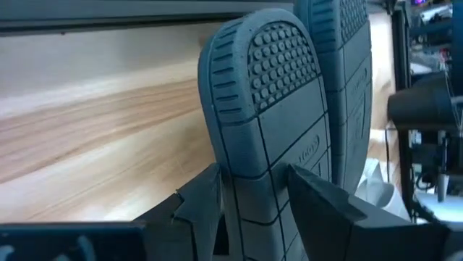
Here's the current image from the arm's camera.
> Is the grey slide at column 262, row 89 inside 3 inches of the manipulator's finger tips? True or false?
True.
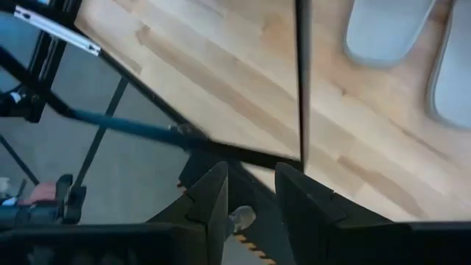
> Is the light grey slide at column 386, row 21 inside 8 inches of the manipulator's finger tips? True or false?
False.
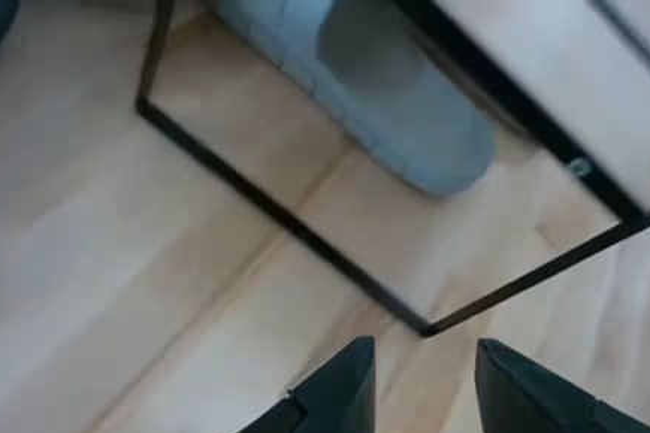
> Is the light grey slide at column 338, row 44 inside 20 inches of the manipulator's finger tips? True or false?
True.
